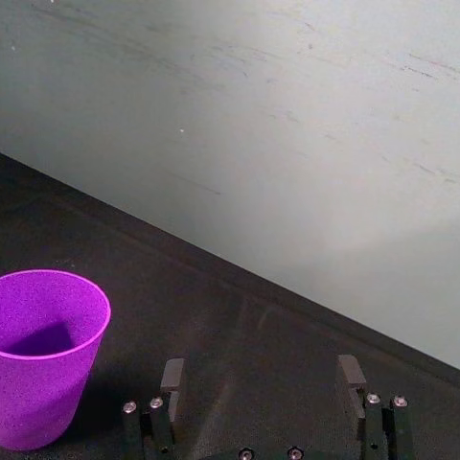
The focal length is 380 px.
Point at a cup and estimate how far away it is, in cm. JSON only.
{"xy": [34, 323], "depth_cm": 21.5}
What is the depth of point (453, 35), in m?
0.529
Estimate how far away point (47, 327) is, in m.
0.221
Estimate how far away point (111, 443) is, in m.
0.226
